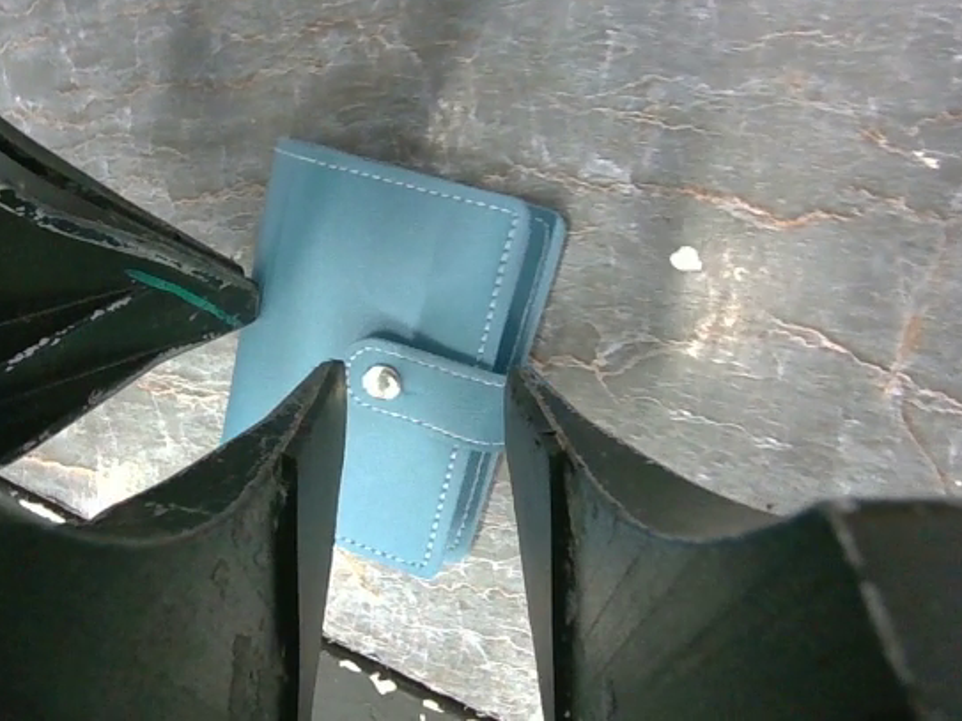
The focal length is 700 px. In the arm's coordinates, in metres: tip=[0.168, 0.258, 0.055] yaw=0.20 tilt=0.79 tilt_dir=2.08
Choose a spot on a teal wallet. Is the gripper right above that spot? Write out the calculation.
Teal wallet: pixel (397, 273)
Where the gripper would land: (451, 356)
Gap right in the picture ≈ -0.014 m
Gap up in the picture ≈ 0.020 m
Picture right, in the arm's axes = (cos(yaw), sin(yaw)) = (cos(0.20), sin(0.20)) = (0.980, 0.199)
Picture up, in the arm's axes = (-sin(yaw), cos(yaw)) = (-0.199, 0.980)
Move = gap right · picture right + gap up · picture up = -0.014 · (0.980, 0.199) + 0.020 · (-0.199, 0.980) = (-0.018, 0.017) m
Goal = tip + move = (0.168, 0.258) + (-0.018, 0.017) = (0.150, 0.275) m
Length of the move = √((-0.018)² + 0.017²) = 0.025 m
Lined up (within 0.02 m)? 0.025 ≥ 0.02, so no
